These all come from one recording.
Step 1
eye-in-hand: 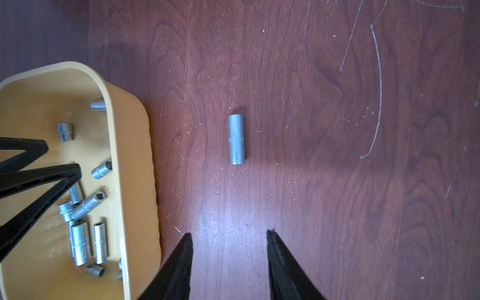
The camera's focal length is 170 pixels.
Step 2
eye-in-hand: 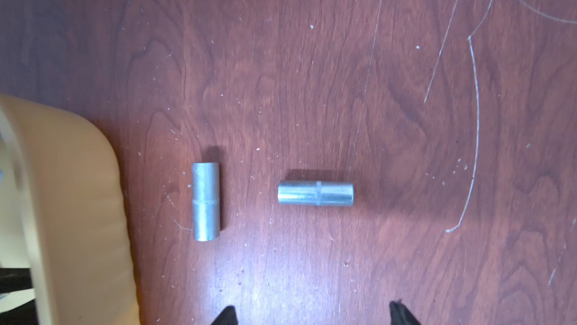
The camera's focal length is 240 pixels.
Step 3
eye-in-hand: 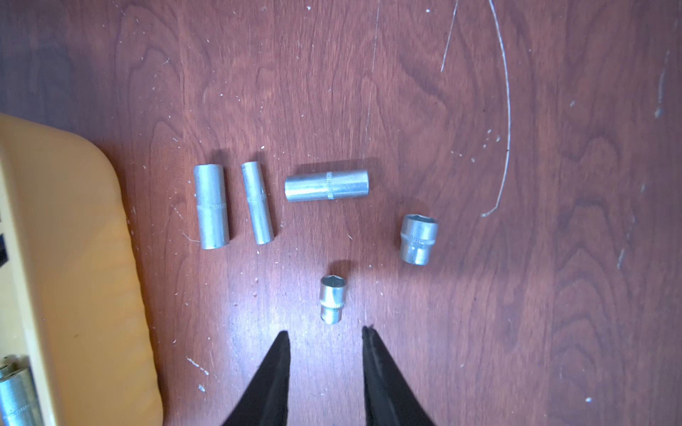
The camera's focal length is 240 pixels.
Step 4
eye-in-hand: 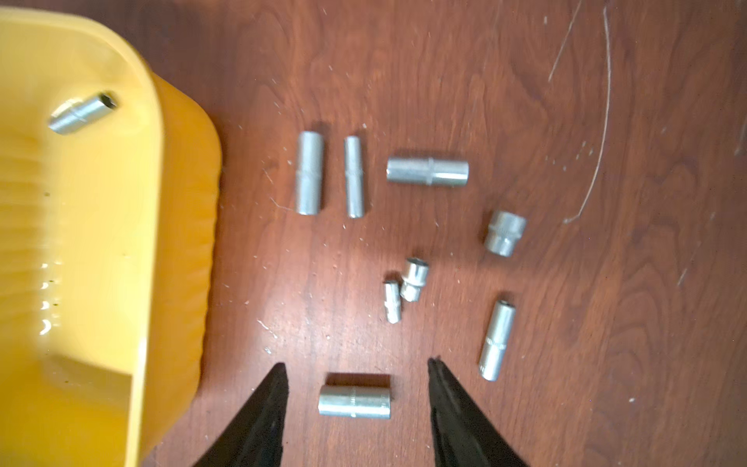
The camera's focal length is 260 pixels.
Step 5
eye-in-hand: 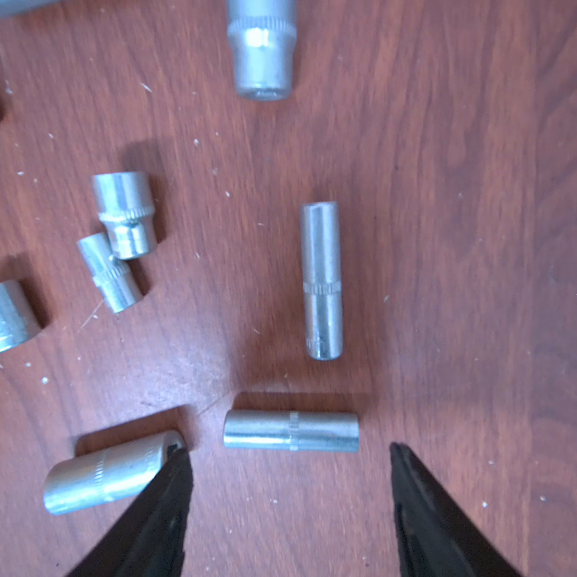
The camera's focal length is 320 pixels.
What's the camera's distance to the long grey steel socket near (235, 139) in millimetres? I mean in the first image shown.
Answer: 169 mm
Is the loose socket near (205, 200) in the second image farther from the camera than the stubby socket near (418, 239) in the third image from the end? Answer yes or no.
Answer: yes
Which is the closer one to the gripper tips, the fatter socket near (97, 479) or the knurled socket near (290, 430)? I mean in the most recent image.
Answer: the knurled socket
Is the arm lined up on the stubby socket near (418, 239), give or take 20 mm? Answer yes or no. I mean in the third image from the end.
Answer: no
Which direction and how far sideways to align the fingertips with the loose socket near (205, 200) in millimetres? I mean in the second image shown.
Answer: left by 74 mm
